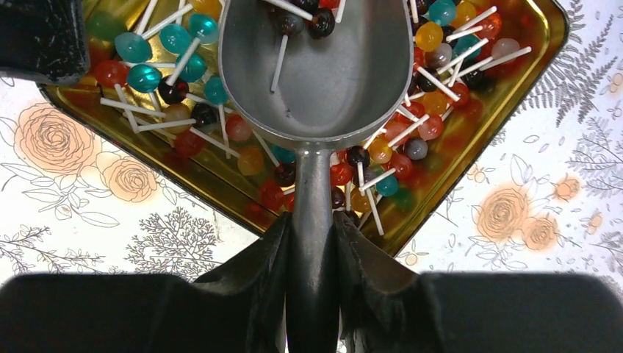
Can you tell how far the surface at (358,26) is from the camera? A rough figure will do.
roughly 0.15 m
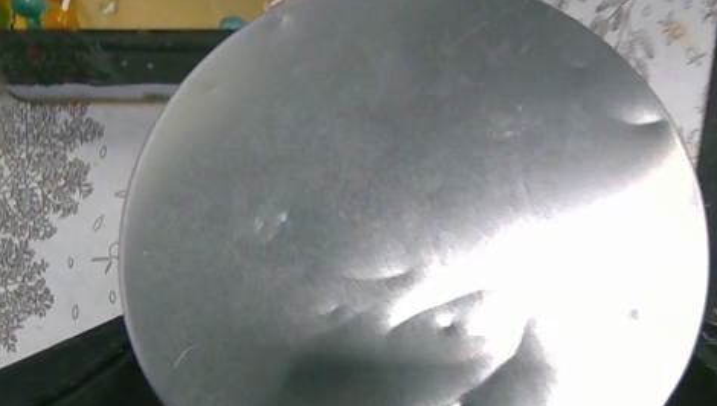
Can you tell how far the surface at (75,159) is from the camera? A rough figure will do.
roughly 0.30 m
